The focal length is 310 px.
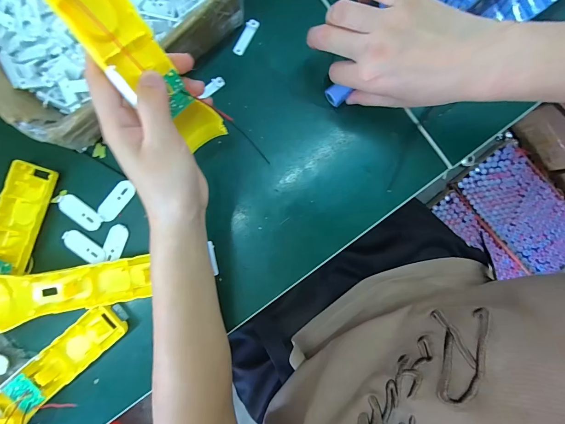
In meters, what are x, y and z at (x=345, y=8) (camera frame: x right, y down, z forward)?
(0.045, -0.145, 0.220)

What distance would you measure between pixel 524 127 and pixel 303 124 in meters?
0.94

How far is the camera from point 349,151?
31.0cm

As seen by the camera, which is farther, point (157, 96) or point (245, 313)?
point (245, 313)

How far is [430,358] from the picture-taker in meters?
0.24

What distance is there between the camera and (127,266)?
1.024 ft

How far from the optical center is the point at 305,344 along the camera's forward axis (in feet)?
1.28

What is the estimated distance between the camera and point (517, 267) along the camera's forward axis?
0.95m

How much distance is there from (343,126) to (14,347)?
0.43 metres

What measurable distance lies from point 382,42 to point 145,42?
168 mm

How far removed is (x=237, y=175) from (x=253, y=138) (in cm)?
4.2

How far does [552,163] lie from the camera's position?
3.053 feet

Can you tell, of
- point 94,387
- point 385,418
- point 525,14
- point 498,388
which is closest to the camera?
point 498,388

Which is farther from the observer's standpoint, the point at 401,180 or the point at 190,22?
the point at 401,180

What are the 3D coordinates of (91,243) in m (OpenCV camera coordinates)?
(-0.205, 0.033, 0.330)

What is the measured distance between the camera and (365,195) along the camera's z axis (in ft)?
1.02

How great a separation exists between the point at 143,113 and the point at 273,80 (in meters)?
0.15

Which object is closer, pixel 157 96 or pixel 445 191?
pixel 157 96

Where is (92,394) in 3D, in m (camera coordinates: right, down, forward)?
(-0.209, 0.200, 0.338)

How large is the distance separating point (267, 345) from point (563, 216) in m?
1.04

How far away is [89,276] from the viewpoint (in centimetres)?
30.6

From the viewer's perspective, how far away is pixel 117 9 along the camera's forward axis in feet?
0.66

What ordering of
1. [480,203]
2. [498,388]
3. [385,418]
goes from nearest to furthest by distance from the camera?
1. [498,388]
2. [385,418]
3. [480,203]
